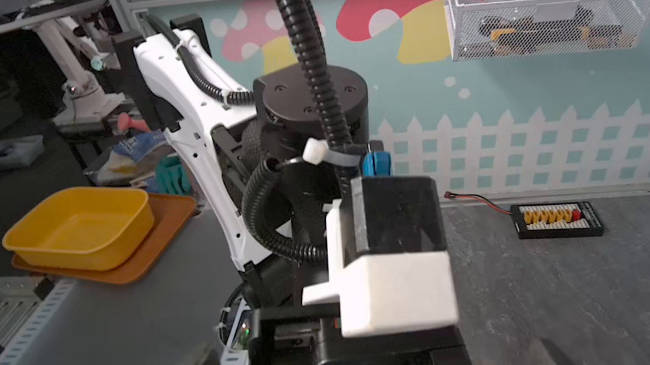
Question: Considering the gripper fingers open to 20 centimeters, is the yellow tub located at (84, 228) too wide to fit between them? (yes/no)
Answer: yes

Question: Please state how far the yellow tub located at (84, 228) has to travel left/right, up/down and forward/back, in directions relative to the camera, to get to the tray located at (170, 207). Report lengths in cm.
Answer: right 16.3; up 3.8; forward 3.7

